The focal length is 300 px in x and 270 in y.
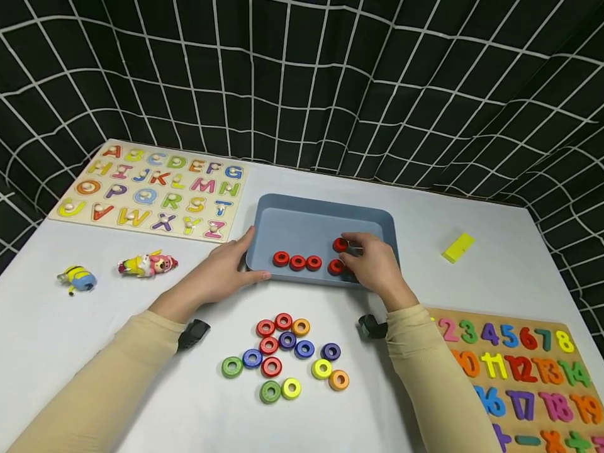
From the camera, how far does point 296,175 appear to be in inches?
26.57

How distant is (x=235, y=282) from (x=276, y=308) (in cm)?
9.7

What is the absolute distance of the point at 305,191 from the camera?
62.8 centimetres

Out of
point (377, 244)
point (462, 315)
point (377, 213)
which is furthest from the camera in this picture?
point (377, 213)

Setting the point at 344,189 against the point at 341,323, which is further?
the point at 344,189

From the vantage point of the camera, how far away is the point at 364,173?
68.8cm

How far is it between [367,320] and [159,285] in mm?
334

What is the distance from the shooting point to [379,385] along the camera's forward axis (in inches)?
17.44

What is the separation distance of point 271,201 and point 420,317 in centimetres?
36.0

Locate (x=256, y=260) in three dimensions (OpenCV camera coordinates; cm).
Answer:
(-8.0, 6.7, 53.1)

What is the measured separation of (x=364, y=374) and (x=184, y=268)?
34.1cm

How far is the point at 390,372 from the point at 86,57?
0.748 meters

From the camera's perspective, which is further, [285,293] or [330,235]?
[330,235]

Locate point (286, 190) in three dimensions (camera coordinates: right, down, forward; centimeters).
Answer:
(-3.2, -8.4, 62.4)

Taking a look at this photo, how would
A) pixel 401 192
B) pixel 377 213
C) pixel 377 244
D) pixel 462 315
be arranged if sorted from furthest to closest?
pixel 401 192
pixel 377 213
pixel 462 315
pixel 377 244

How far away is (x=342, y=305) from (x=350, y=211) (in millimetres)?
218

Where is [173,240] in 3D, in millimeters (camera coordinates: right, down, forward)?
(-222, 27, 525)

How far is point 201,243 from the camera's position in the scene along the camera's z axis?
530 millimetres

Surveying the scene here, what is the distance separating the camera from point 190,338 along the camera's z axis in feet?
1.368

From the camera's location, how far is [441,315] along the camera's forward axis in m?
0.513

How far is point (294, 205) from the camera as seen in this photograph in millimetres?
608

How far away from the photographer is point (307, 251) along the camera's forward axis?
55.6cm
